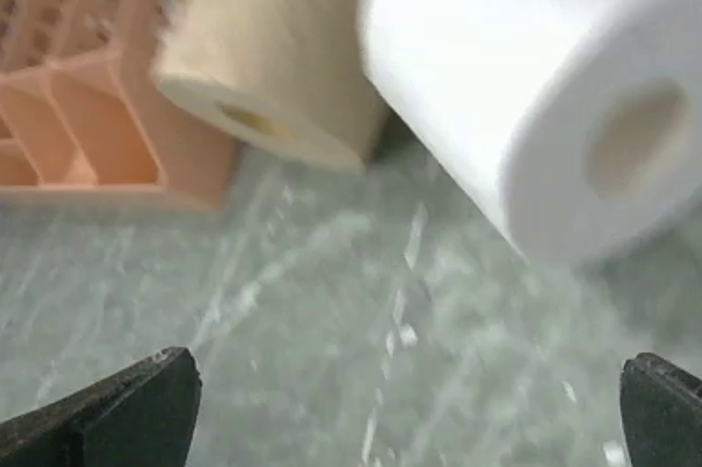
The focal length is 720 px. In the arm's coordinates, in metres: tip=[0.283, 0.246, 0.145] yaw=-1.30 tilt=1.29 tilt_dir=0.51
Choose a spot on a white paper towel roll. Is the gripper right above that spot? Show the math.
White paper towel roll: at (579, 68)
Spot straight below the gripper: (667, 428)
Gap right in the picture ≈ 0.024 m, after correcting for the viewing angle (in raw pixels, the point is left of the landing spot)
Gap up in the picture ≈ 0.080 m
Picture right, in the arm's axes = (cos(yaw), sin(yaw)) = (cos(-1.30), sin(-1.30)) = (0.267, -0.964)
Picture up, in the arm's axes = (-sin(yaw), cos(yaw)) = (0.964, 0.267)
Move = gap right * picture right + gap up * picture up = 0.024 * (0.267, -0.964) + 0.080 * (0.964, 0.267) = (0.084, -0.002) m
Target = tip + move = (0.283, 0.246) + (0.084, -0.002) = (0.367, 0.244) m
Length of the move = sqrt(0.084^2 + (-0.002)^2) = 0.084 m
Lined up (within 0.02 m)? 0.084 >= 0.02, so no
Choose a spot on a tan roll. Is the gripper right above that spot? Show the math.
Tan roll: at (260, 49)
Spot straight below the gripper: (667, 428)
Gap right in the picture ≈ -0.123 m
Gap up in the picture ≈ 0.156 m
Picture right, in the arm's axes = (cos(yaw), sin(yaw)) = (cos(-1.30), sin(-1.30)) = (0.267, -0.964)
Picture up, in the arm's axes = (-sin(yaw), cos(yaw)) = (0.964, 0.267)
Move = gap right * picture right + gap up * picture up = -0.123 * (0.267, -0.964) + 0.156 * (0.964, 0.267) = (0.118, 0.160) m
Target = tip + move = (0.283, 0.246) + (0.118, 0.160) = (0.401, 0.406) m
Length of the move = sqrt(0.118^2 + 0.160^2) = 0.199 m
Lined up (within 0.02 m)? 0.199 >= 0.02, so no
